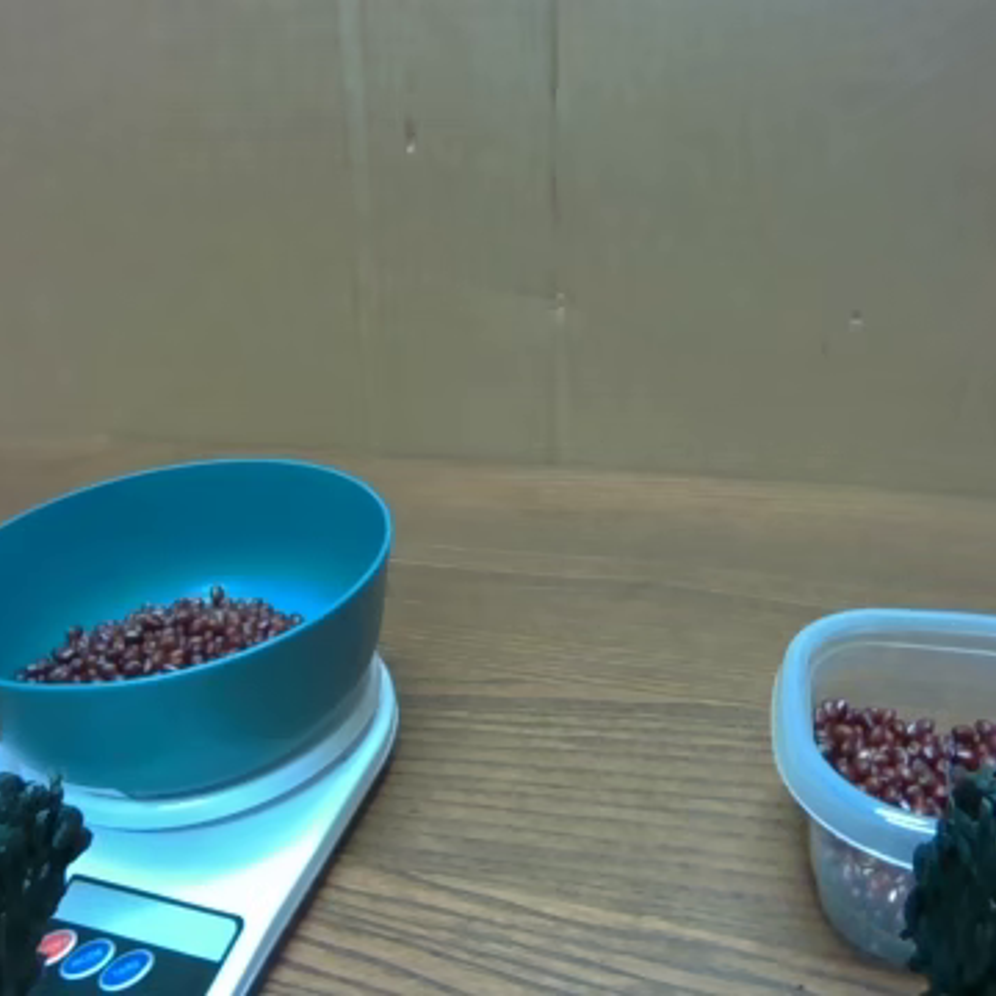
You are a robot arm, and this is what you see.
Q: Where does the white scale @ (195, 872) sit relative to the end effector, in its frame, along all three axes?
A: 10.4 centimetres left, 16.7 centimetres down, 14.6 centimetres forward
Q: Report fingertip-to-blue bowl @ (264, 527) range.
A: 33.2 centimetres
